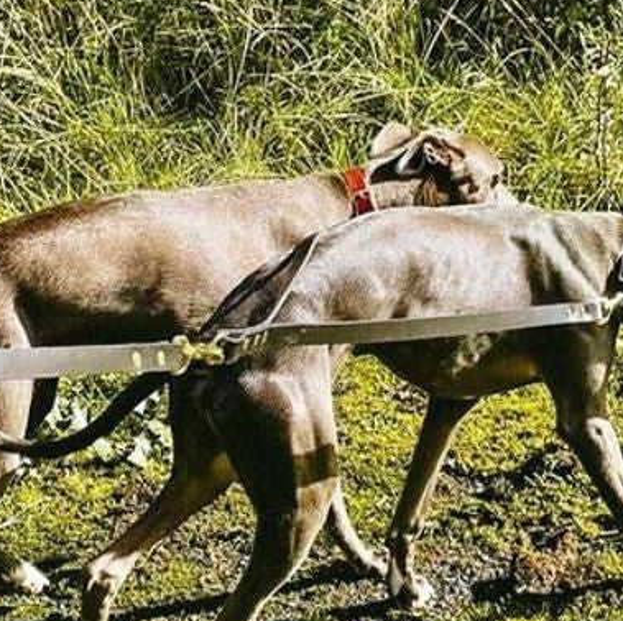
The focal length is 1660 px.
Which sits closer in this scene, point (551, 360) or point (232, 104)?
point (551, 360)

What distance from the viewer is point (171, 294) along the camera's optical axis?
16.5 feet

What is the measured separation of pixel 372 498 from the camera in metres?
5.63

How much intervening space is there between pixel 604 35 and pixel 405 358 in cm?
296

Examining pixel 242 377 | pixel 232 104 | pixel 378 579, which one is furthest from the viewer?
pixel 232 104

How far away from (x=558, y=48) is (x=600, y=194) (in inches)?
38.7

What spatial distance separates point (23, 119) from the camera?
7.19m

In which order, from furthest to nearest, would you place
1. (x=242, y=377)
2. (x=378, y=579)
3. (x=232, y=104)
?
1. (x=232, y=104)
2. (x=378, y=579)
3. (x=242, y=377)

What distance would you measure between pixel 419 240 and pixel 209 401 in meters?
0.86

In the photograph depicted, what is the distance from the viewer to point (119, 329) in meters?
4.94

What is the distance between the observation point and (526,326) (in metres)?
4.65

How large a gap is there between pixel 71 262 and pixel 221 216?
1.89ft

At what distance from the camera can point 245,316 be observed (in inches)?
175

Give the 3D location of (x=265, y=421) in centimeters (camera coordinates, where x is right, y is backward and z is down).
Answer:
(-12, -423, 28)

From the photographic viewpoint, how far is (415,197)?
5.64 m

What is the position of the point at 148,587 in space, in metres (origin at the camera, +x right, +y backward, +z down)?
(-0.50, -5.20, 0.86)

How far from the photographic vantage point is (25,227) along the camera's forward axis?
4895mm

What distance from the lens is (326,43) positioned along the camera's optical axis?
24.3 feet

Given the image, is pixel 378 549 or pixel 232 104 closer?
pixel 378 549

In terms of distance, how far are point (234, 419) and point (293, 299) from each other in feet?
1.30

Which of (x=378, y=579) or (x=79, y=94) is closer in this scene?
(x=378, y=579)

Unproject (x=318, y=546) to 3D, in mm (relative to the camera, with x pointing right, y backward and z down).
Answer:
(21, -5389, 756)

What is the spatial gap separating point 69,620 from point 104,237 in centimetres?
117
